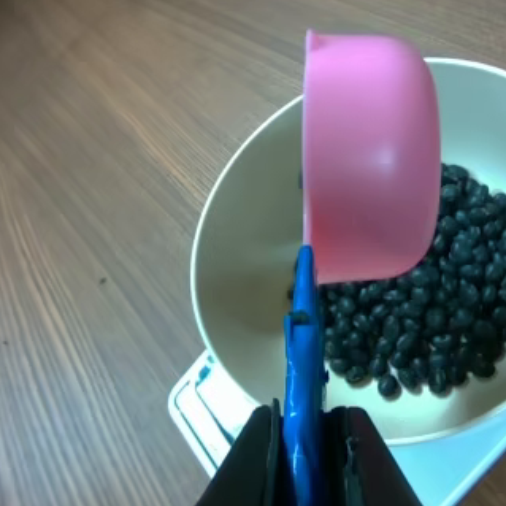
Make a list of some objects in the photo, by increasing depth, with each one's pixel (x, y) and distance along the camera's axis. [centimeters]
black bean: [462, 318], 22.4 cm
black bean: [435, 318], 22.4 cm
black bean: [406, 343], 22.5 cm
black bean: [406, 378], 22.5 cm
black bean: [468, 295], 22.5 cm
black bean: [419, 365], 22.5 cm
black bean: [387, 386], 22.7 cm
black bean: [448, 226], 24.0 cm

